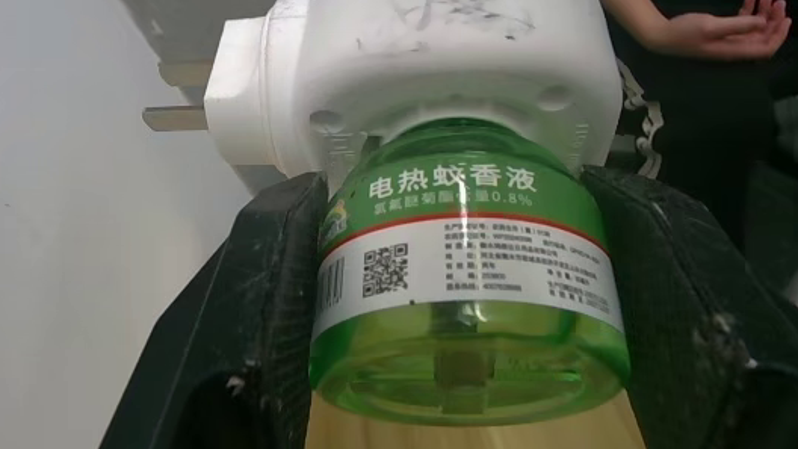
Question: How wide does the green liquid bottle at column 469, row 312 measure in centimeters? Leave out the unit.
Answer: 3.6

